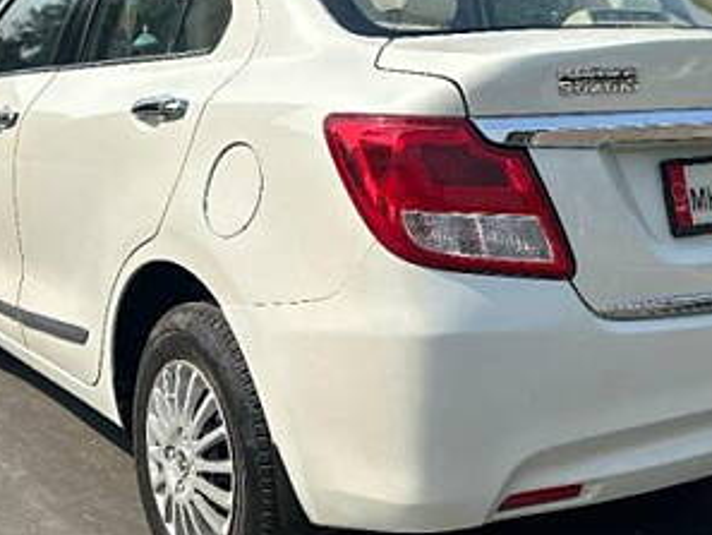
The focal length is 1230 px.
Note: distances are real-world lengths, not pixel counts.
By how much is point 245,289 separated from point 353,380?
0.37m

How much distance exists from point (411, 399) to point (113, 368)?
122 cm

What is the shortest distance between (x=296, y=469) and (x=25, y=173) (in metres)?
1.63

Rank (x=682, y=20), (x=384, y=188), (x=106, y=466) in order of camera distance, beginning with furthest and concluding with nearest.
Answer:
1. (x=106, y=466)
2. (x=682, y=20)
3. (x=384, y=188)

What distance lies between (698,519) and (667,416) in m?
1.09

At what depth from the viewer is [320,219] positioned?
2444mm

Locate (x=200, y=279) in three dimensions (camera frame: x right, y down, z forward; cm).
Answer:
(-35, 3, 280)

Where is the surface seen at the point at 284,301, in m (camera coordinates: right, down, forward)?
(-0.15, 0.07, 2.53)

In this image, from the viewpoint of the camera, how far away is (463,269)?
91.7 inches

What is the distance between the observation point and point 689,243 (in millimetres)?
2544

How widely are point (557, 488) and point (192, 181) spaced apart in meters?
1.07

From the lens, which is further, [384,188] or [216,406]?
[216,406]

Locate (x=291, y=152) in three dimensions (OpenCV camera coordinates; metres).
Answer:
(-0.13, -0.24, 2.54)

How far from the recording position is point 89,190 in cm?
332

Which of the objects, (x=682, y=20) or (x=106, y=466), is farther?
(x=106, y=466)

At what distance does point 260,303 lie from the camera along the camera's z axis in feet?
8.50

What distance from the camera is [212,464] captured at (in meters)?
2.88

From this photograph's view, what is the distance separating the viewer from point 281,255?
2.53 m

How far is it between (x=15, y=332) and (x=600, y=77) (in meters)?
2.28

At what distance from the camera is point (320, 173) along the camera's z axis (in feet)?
8.04

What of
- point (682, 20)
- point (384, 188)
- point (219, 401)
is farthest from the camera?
point (682, 20)

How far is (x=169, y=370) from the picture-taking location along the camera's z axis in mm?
2970
